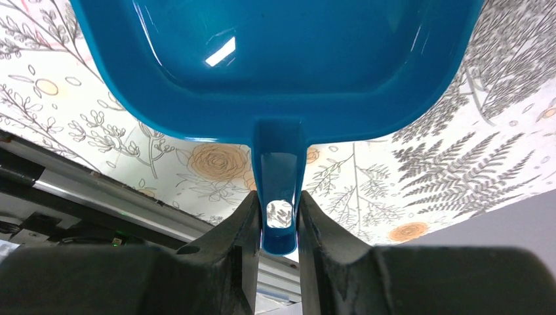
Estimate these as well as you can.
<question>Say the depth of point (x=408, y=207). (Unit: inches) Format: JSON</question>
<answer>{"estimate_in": 10.1}</answer>
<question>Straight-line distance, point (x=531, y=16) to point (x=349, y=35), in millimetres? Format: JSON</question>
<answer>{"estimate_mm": 97}</answer>
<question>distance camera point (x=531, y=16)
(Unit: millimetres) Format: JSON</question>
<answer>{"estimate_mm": 133}</answer>
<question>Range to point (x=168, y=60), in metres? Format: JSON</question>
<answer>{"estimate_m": 0.111}</answer>
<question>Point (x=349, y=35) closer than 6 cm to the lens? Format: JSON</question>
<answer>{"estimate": false}</answer>
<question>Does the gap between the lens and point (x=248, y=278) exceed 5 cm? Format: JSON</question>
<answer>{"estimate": true}</answer>
